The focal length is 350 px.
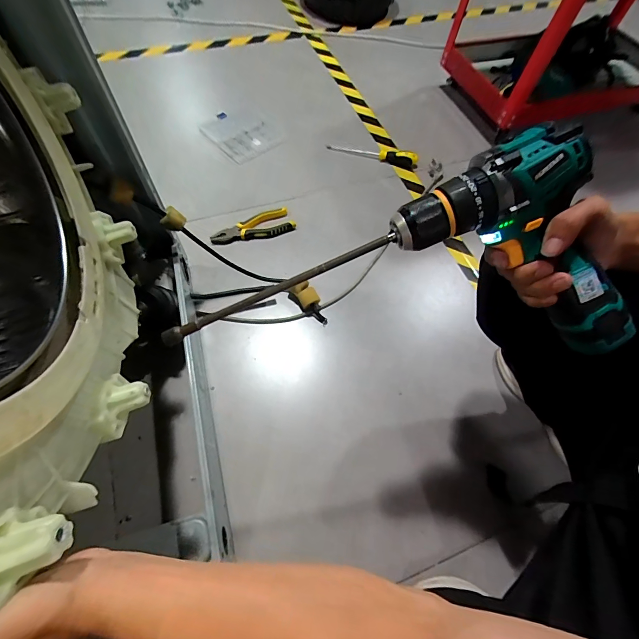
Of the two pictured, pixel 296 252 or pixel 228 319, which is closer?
pixel 228 319

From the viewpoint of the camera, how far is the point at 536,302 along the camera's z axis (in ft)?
1.018

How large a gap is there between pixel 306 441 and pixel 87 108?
1.927ft

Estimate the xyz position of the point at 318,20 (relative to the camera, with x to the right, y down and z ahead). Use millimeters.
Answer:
(-5, -1092, 1262)

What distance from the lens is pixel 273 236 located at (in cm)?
80.0

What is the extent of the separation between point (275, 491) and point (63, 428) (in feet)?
1.241

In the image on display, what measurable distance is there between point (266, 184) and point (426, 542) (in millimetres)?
854

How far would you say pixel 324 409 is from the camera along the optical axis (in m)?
0.638

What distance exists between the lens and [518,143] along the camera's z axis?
0.894 feet

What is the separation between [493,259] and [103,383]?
0.375m

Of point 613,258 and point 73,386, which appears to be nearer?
point 73,386

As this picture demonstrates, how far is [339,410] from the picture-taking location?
2.092ft

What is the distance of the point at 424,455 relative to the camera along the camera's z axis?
1.960ft

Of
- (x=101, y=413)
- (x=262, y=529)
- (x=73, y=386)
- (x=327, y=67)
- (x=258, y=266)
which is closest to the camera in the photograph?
(x=73, y=386)

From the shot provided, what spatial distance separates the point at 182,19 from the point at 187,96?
50.2cm

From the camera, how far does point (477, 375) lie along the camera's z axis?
0.660 meters

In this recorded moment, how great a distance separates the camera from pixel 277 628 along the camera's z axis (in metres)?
0.214

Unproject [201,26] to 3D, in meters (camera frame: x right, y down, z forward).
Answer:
(-0.441, -1.092, 1.288)

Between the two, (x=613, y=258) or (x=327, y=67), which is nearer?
(x=613, y=258)

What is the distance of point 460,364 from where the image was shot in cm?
67.3

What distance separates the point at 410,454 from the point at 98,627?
49.6 centimetres

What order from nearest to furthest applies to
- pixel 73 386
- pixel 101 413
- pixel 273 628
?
pixel 273 628 → pixel 73 386 → pixel 101 413

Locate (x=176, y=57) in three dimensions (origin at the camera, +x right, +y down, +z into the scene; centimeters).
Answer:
(-44.2, -81.1, 106.9)
